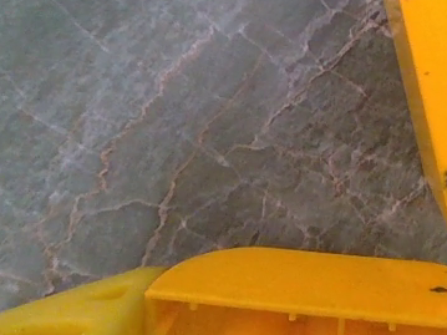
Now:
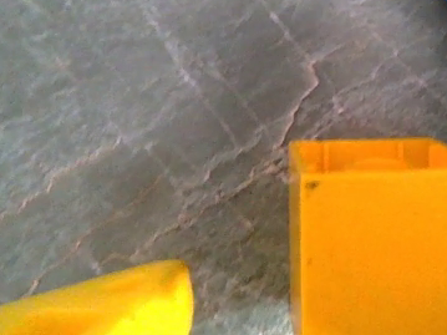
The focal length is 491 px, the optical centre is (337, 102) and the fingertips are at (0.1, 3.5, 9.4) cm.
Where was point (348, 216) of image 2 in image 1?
out of view
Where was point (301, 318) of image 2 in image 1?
[431, 140]
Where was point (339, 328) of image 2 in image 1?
out of view
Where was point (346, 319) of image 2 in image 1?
out of view
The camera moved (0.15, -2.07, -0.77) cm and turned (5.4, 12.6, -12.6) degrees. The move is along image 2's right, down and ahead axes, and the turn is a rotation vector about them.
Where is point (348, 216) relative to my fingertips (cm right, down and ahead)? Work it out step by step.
Match in image 1: out of view, so can't triangulate
Depth by eye ≈ 7.4 cm
Right of the camera = (x - centre x) * depth / focal length = (348 - 337) * 7.4 / 491 = 0.2 cm
Down from the camera = (y - centre y) * depth / focal length = (216 - 102) * 7.4 / 491 = 1.7 cm
Offset = (right, down, depth) - fingertips = (0.2, 1.7, 7.4) - (0.1, 3.5, 9.4) = (0.1, -1.8, -2.0) cm
Would the fingertips close on that exact spot? no
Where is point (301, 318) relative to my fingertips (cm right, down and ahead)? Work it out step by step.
Match in image 1: (431, 140)
Lens distortion: small
Without the rotation = (431, 140) rotated by (-5.4, -12.6, 12.6) degrees = (308, 194)
Shift in y = 194 - 318 = -124 px
Pixels from centre = 194 - 102 = 92 px
Depth = (focal length * move down - pixels from centre * move ahead) / shift = (491 * (-2.07) - 92 * (-0.77)) / (-124) = (-1016.37 - (-70.84)) / (-124) = -945.53 / (-124) = 7.6 cm
Right of the camera = (x - centre x) * depth / focal length = (301 - 337) * 7.6 / 491 = -0.6 cm
Down from the camera = (y - centre y) * depth / focal length = (318 - 102) * 7.6 / 491 = 3.3 cm
Offset = (right, down, depth) - fingertips = (-0.6, 3.3, 7.6) - (0.1, 3.5, 9.4) = (-0.7, -0.2, -1.8) cm
Would the fingertips close on that exact spot? yes
